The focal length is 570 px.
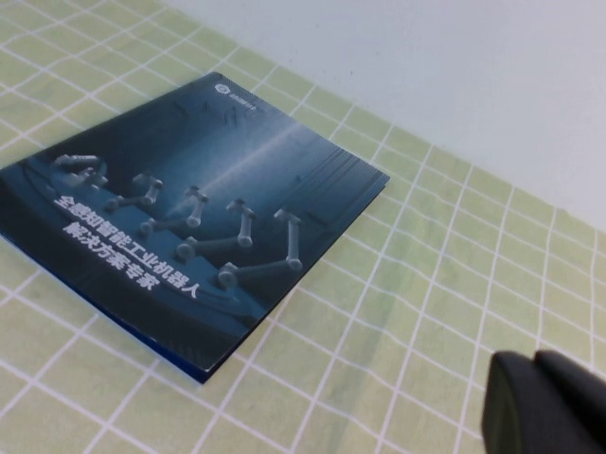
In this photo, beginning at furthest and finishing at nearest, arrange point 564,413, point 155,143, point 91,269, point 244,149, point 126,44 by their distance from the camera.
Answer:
1. point 126,44
2. point 244,149
3. point 155,143
4. point 91,269
5. point 564,413

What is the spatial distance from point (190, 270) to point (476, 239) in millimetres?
284

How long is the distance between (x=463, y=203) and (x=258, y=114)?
22.4 centimetres

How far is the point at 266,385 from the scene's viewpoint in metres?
0.362

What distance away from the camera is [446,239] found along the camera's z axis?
530mm

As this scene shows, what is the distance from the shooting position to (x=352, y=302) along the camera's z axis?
1.432ft

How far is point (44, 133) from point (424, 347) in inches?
13.12

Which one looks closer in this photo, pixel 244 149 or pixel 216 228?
pixel 216 228

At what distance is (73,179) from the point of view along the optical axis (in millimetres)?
422

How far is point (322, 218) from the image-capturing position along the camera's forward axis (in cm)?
48.9

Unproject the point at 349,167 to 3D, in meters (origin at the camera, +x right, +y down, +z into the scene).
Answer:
(0.046, -0.069, 0.555)

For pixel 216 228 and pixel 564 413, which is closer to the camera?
pixel 564 413

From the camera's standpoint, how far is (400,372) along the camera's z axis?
40.4cm

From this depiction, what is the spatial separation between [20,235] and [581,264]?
0.503 metres

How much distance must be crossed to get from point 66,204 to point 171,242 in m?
0.076

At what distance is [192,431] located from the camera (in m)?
0.326

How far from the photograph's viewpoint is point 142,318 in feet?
1.185

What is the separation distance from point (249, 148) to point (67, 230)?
0.188 meters

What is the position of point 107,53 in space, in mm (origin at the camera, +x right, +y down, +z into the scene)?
(-183, -176, 546)

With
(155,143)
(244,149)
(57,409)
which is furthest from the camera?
(244,149)

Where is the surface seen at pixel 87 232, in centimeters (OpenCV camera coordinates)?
(-14.6, -0.5, 39.3)

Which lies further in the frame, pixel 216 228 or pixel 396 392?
pixel 216 228

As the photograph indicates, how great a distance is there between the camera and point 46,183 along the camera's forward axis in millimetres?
412
